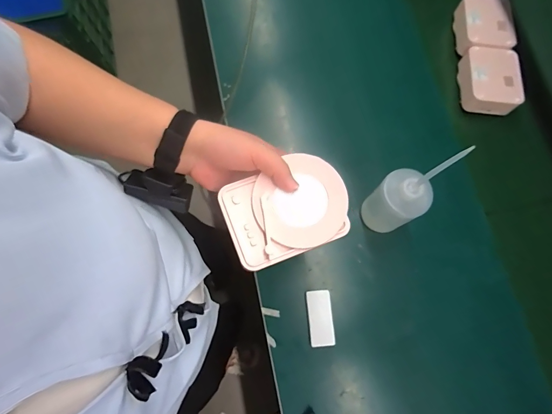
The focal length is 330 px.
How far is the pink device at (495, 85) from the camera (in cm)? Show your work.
Edge pixels: (491, 47), (491, 115)
True size ≈ 13.5 cm
Size in pixels = 115 − 47 = 68 px
Depth = focal length × true size ÷ size in pixels = 330 × 13.5 ÷ 68 = 65.5 cm
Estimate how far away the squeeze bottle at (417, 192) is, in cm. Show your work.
Edge pixels: (360, 208), (475, 147)
True size ≈ 20.3 cm
Size in pixels = √((475 − 360)² + (208 − 147)²) = 130 px
Depth = focal length × true size ÷ size in pixels = 330 × 20.3 ÷ 130 = 51.5 cm
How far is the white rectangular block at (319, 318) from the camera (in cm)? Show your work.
Edge pixels: (317, 290), (323, 347)
True size ≈ 10.0 cm
Size in pixels = √((323 − 317)² + (347 − 290)²) = 57 px
Depth = focal length × true size ÷ size in pixels = 330 × 10.0 ÷ 57 = 57.9 cm
